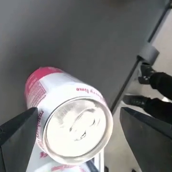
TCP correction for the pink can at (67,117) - left: 0.7 cm, down: 0.3 cm
